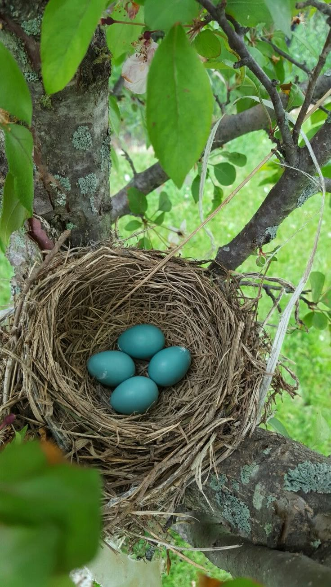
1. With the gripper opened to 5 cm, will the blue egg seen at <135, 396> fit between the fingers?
Yes.
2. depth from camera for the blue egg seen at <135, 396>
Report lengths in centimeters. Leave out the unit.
35.7
